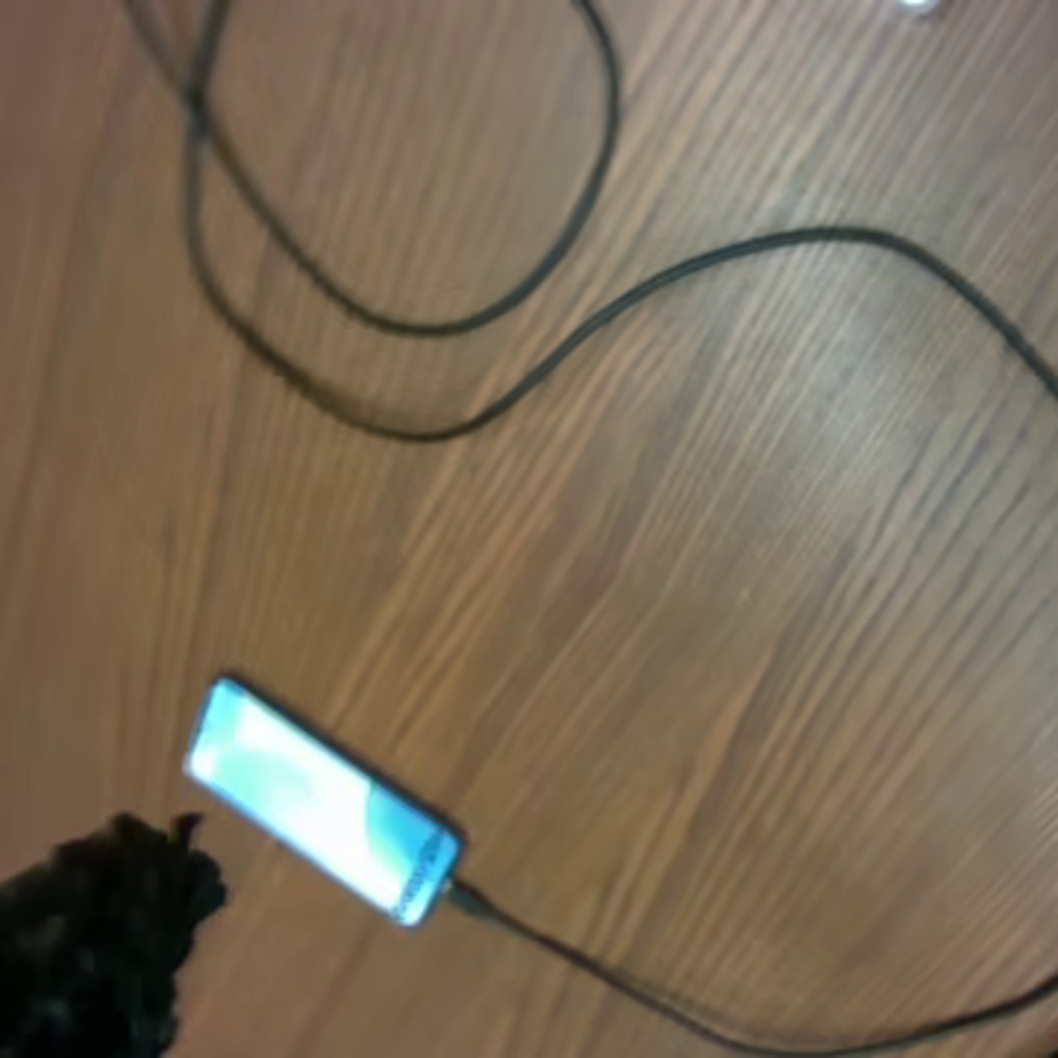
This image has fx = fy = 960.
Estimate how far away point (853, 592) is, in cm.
38.4
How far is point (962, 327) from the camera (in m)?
0.340
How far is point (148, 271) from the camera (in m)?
0.440
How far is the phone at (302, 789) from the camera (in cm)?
51.8
